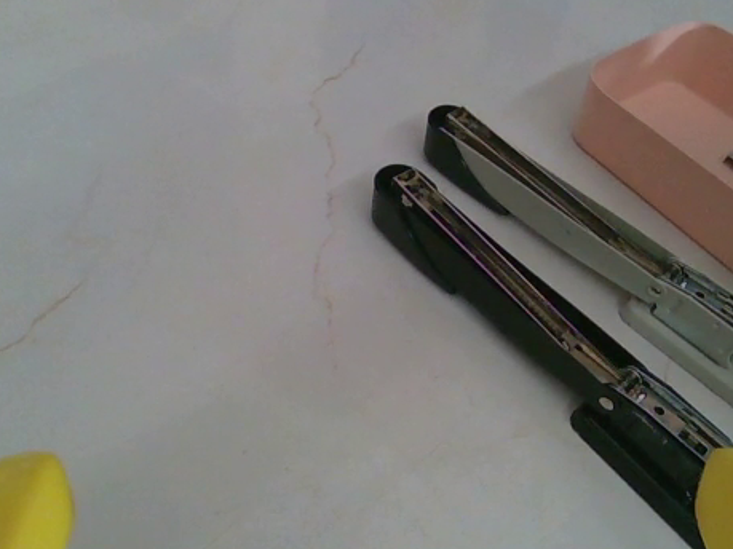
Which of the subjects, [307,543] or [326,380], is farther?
[326,380]

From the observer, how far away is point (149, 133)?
12.97 inches

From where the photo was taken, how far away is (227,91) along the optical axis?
14.02 inches

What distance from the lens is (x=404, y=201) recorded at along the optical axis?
28.9 centimetres

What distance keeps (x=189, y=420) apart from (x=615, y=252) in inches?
7.79

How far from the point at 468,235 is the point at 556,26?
0.248m

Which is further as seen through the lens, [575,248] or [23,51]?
[23,51]

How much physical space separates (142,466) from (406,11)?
339 mm

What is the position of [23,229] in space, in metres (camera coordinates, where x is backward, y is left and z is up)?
(-0.284, 0.156, 0.021)

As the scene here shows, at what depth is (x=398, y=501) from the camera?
0.236 metres

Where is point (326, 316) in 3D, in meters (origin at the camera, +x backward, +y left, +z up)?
(-0.278, 0.017, -0.018)

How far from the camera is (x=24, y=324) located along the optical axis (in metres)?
0.257

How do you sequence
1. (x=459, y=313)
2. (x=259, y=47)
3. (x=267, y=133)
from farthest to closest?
(x=259, y=47), (x=267, y=133), (x=459, y=313)

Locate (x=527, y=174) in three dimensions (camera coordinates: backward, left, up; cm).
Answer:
(-30.8, -8.0, 4.9)

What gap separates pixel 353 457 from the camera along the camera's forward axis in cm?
24.4

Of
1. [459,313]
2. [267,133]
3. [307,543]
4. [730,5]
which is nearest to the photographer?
[307,543]

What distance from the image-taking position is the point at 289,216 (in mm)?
309

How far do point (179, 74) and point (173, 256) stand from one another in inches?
5.19

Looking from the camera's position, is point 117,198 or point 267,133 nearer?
point 117,198

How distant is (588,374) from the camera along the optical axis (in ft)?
0.818

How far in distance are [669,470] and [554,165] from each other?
0.591 feet

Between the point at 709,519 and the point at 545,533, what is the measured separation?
15.7 centimetres

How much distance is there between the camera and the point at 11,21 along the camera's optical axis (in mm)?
367
